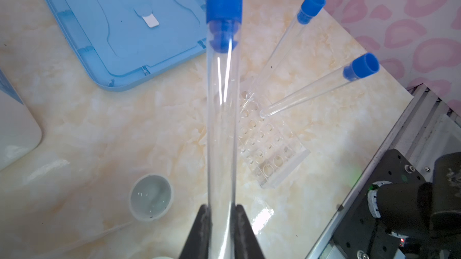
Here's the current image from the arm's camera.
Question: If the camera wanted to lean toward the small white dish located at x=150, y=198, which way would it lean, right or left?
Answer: Left.

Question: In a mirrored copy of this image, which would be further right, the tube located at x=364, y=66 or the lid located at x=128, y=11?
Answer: The lid.

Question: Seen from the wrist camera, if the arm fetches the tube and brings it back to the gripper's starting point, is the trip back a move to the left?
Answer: Yes.

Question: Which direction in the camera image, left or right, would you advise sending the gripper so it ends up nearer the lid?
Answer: Left.

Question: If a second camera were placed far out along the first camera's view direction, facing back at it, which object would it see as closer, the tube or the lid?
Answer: The lid.

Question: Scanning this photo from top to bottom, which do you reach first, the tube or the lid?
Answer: The lid.

